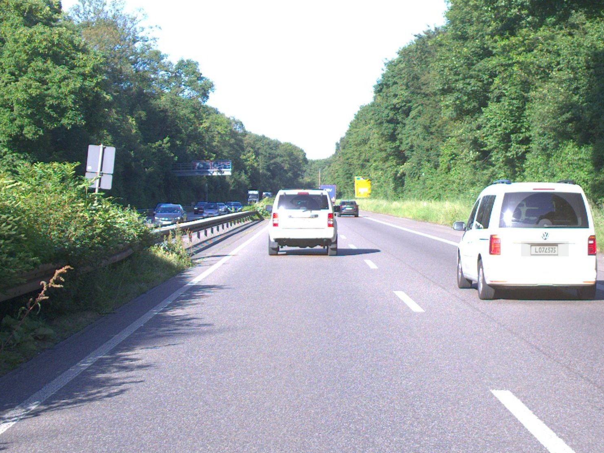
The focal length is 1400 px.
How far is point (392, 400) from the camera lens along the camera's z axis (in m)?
10.5

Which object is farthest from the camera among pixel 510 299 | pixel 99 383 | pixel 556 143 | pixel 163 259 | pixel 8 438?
pixel 556 143

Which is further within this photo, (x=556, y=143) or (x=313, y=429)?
(x=556, y=143)

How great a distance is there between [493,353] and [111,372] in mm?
3861

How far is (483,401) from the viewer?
34.1ft

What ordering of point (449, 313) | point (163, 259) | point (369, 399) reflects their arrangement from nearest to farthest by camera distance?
point (369, 399) → point (449, 313) → point (163, 259)

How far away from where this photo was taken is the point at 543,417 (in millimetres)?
9684

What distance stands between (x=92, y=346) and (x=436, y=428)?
18.7 feet

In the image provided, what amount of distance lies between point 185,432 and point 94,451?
868 mm

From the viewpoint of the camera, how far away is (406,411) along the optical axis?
9874mm

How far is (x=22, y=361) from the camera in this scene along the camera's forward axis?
12477mm

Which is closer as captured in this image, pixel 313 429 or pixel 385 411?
pixel 313 429

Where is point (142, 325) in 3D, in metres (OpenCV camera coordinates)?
(-1.84, 1.14, 16.31)

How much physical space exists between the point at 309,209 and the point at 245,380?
24.3m

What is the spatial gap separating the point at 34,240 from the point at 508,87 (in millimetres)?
65651

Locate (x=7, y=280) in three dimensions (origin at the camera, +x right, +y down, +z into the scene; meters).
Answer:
(-2.79, 0.51, 13.34)

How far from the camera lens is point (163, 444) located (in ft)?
28.2

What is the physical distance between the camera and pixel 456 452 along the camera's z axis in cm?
838

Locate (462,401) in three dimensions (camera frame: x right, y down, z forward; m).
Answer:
(1.19, 1.29, 10.43)

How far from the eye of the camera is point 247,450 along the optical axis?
27.3 feet

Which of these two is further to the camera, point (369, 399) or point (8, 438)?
point (369, 399)

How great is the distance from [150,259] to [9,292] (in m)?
12.8

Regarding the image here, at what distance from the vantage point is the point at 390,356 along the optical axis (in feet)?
43.6
